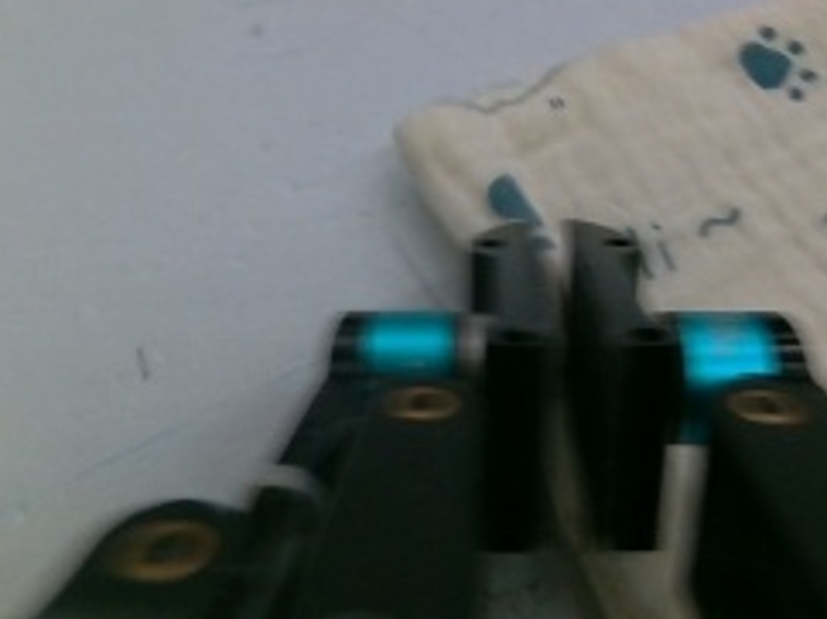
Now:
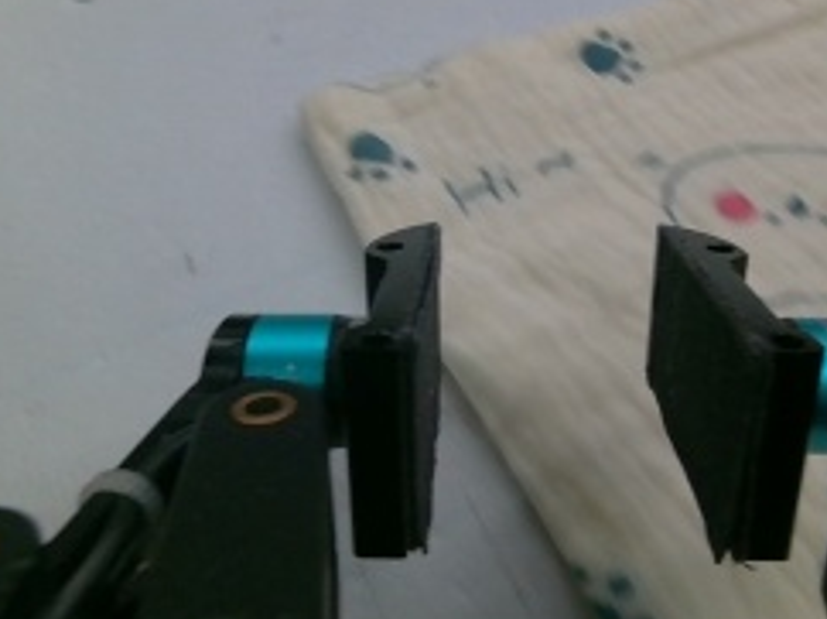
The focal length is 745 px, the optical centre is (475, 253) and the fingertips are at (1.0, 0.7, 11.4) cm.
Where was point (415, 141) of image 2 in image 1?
[541, 187]
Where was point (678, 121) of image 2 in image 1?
out of view
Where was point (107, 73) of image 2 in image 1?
[41, 77]
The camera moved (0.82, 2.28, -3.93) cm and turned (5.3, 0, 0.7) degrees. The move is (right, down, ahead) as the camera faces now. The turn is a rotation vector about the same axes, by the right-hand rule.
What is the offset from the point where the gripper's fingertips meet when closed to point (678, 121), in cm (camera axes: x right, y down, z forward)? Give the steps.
In image 1: out of view, so can't triangulate
Depth: about 17.4 cm
Right of the camera = (x - centre x) * depth / focal length = (678 - 475) * 17.4 / 745 = 4.7 cm
Down from the camera = (y - centre y) * depth / focal length = (121 - 253) * 17.4 / 745 = -3.1 cm
Offset = (right, down, depth) - fingertips = (4.7, -3.1, 17.4) - (1.0, 0.7, 11.4) = (3.7, -3.8, 6.0) cm
Between the fingers? no
